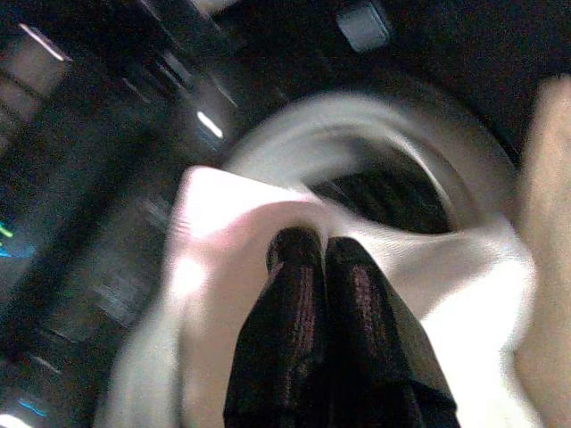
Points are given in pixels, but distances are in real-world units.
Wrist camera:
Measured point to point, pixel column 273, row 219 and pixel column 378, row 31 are 11.6 inches apart.
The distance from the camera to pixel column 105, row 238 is 15.1 inches.
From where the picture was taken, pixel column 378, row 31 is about 12.9 inches away.
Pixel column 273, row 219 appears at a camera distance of 4.1 inches.
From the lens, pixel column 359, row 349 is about 2.3 inches away.
